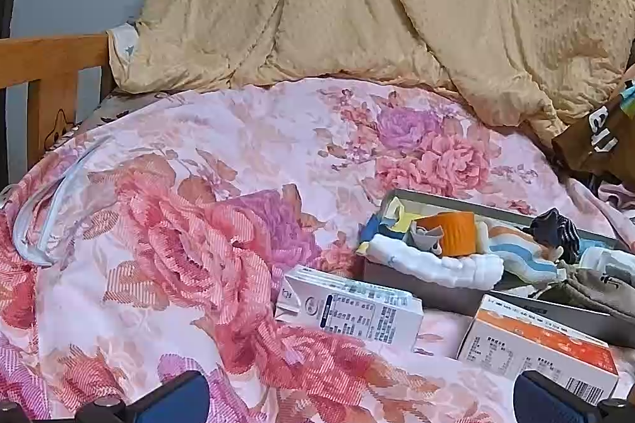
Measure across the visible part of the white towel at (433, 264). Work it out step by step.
True size: about 12.5 cm
Opposite edges: (365, 253), (501, 276)
Size in pixels = sqrt((501 - 365)^2 + (276 - 253)^2) = 138 px
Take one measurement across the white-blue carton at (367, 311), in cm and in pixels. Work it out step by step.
True size: about 11.3 cm
Opposite edges: (281, 287), (420, 327)
Size in pixels = sqrt((420 - 281)^2 + (327 - 287)^2) = 145 px
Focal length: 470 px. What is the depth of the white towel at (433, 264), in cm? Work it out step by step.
Depth = focal length * true size / size in pixels = 470 * 12.5 / 138 = 42.6 cm
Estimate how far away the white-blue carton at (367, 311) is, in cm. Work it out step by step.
Depth = focal length * true size / size in pixels = 470 * 11.3 / 145 = 36.6 cm
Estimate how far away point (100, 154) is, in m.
0.37
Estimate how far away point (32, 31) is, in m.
1.11
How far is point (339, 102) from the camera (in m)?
0.85
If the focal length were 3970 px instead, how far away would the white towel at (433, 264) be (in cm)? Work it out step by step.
Depth = focal length * true size / size in pixels = 3970 * 12.5 / 138 = 359.6 cm
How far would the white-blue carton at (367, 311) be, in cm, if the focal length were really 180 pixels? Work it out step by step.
Depth = focal length * true size / size in pixels = 180 * 11.3 / 145 = 14.0 cm
